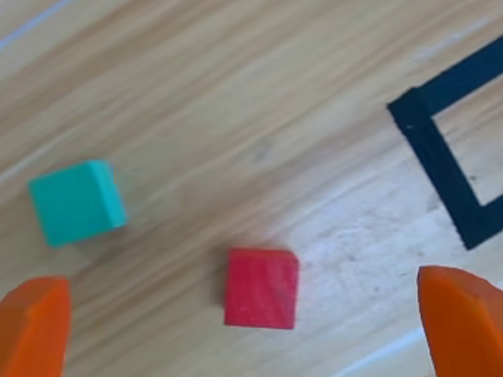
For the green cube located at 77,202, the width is 0.05 m.
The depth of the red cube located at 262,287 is 0.33 m.
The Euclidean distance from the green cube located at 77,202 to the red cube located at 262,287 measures 0.11 m.
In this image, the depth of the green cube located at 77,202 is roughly 0.33 m.
